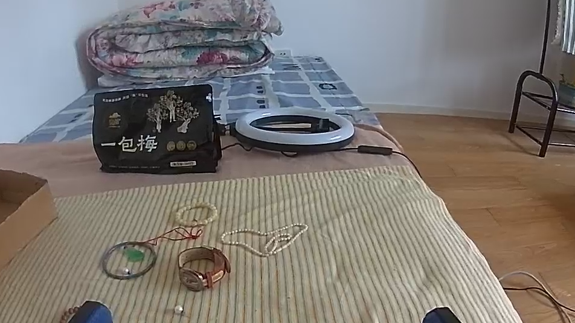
Would panning the wrist camera slightly right bring the black snack bag @ 144,130 nearer the image centre? Answer: no
Does the black snack bag @ 144,130 appear somewhere other than right of the photo's centre? Answer: yes
